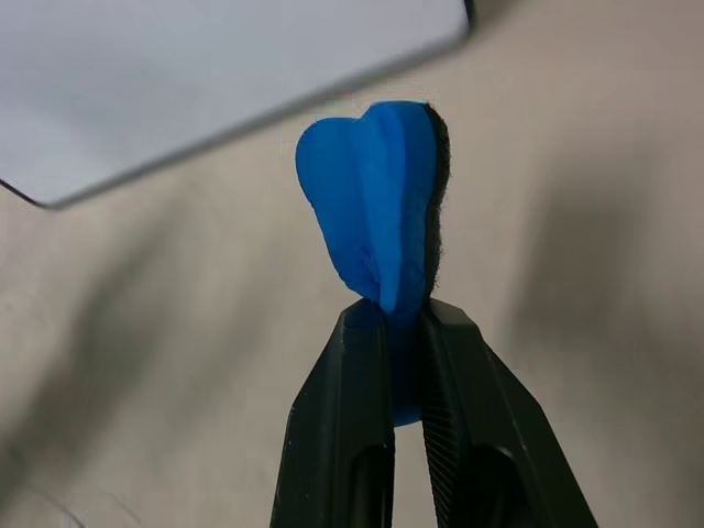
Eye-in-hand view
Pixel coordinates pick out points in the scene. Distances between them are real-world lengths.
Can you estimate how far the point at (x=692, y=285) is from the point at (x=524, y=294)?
4.4 cm
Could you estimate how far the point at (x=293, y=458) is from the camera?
6.0 cm
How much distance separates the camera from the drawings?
Not in the image
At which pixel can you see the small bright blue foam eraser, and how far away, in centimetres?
(x=374, y=202), 8.4 cm
